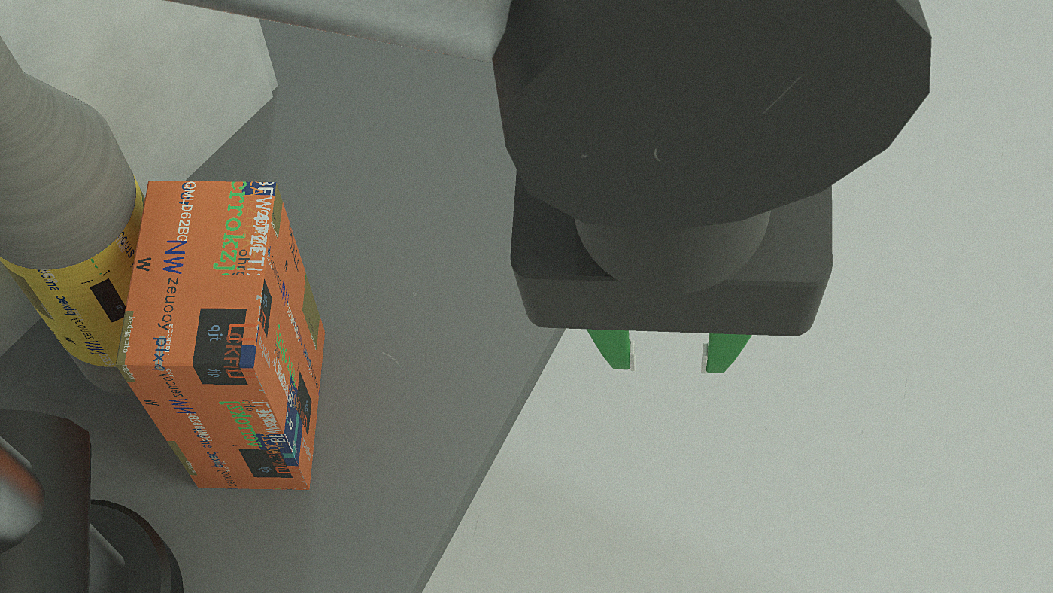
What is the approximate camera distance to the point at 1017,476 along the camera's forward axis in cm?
144.7

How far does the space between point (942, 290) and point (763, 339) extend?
22.1cm

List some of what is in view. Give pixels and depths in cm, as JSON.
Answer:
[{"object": "box", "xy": [224, 334], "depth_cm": 60.3}]

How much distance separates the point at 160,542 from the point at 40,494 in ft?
0.442

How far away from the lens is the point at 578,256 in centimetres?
37.5

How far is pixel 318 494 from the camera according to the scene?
29.14 inches

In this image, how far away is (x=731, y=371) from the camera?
150.8 centimetres

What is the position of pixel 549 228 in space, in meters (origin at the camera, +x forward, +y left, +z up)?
(0.378, -0.006, 0.019)

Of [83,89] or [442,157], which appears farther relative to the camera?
[442,157]

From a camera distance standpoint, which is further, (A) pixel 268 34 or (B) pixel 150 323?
(A) pixel 268 34

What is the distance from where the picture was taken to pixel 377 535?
0.729m

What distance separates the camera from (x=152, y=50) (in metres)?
0.738

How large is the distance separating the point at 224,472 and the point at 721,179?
20.42 inches

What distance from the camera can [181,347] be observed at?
0.600 m

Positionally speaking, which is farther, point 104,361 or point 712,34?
point 104,361

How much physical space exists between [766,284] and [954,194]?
4.360 ft

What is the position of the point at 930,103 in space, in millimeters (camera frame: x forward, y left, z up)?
(1675, -503, 241)

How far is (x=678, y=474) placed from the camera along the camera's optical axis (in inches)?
57.18
